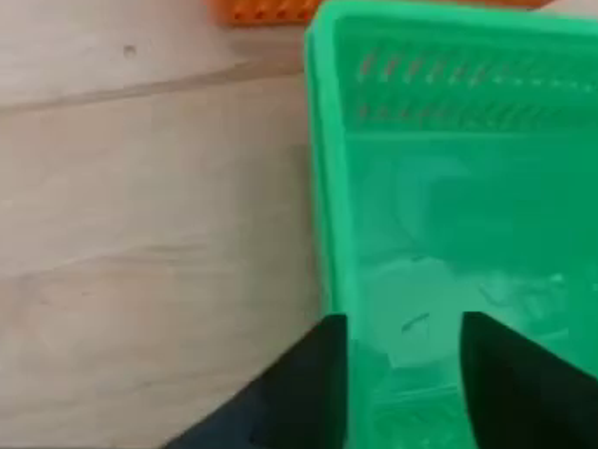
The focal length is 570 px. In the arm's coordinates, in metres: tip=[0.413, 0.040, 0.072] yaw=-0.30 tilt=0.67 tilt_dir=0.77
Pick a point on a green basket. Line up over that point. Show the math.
Green basket: pixel (553, 220)
Going straight down, the gripper lands at: (307, 346)
Offset right in the picture ~ 0.086 m
Offset up in the picture ~ 0.044 m
Picture right, in the arm's axes = (cos(yaw), sin(yaw)) = (cos(-0.30), sin(-0.30)) = (0.955, -0.296)
Picture up, in the arm's axes = (-sin(yaw), cos(yaw)) = (0.296, 0.955)
Move = offset right * picture right + offset up * picture up = 0.086 * (0.955, -0.296) + 0.044 * (0.296, 0.955) = (0.095, 0.017) m
Target = tip + move = (0.413, 0.040) + (0.095, 0.017) = (0.508, 0.057) m
Distance to move = sqrt(0.095**2 + 0.017**2) = 0.097 m
Lined up to begin with (within 0.02 m)? 0.097 >= 0.02, so no
